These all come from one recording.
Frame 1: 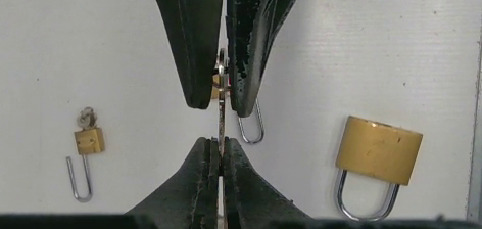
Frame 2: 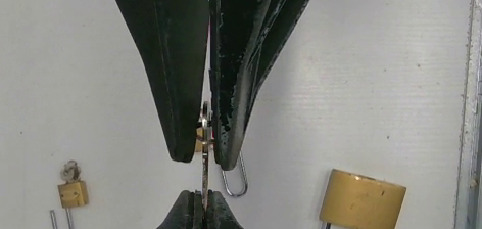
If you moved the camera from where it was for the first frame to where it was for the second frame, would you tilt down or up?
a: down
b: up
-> b: up
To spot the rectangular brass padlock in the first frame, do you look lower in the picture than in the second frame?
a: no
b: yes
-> a: no
